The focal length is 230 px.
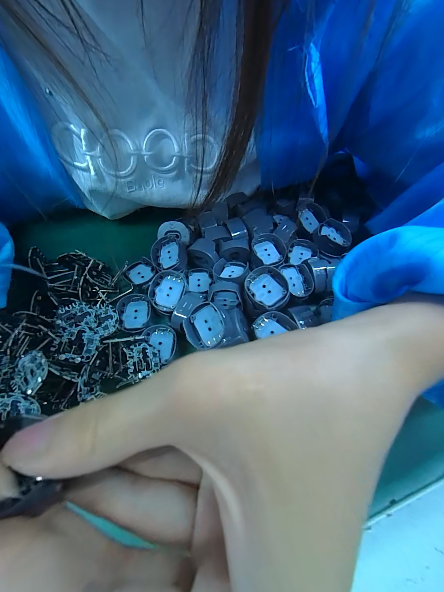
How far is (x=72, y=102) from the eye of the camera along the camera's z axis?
0.445 feet

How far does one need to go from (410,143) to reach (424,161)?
1.5 centimetres

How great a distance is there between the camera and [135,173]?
0.585 ft

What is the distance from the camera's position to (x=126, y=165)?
0.564 feet

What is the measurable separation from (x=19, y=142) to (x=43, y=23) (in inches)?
2.87

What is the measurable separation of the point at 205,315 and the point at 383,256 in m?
0.094

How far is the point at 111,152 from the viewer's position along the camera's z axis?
0.162 meters

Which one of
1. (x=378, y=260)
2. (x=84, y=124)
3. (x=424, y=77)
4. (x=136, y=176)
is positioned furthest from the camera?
(x=136, y=176)

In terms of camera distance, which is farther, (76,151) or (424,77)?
(76,151)

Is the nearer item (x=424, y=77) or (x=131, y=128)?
(x=424, y=77)

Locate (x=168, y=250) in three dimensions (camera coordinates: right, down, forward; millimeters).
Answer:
(-43, -36, 185)

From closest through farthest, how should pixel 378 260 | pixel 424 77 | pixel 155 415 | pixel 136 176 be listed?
pixel 155 415, pixel 378 260, pixel 424 77, pixel 136 176

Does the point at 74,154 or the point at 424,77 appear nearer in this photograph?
the point at 424,77

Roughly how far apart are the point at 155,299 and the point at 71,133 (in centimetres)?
11.7

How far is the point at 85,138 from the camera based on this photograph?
0.149 metres

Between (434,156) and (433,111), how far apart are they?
0.080 feet

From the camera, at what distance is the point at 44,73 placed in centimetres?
12.3

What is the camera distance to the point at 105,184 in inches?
6.93

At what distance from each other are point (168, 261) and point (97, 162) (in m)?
0.082

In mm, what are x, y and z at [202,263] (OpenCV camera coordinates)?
(-16, -27, 190)

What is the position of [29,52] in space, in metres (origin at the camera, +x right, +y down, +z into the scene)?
(-0.095, -0.120, 0.115)

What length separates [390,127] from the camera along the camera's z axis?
146 mm

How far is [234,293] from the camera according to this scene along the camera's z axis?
0.524ft
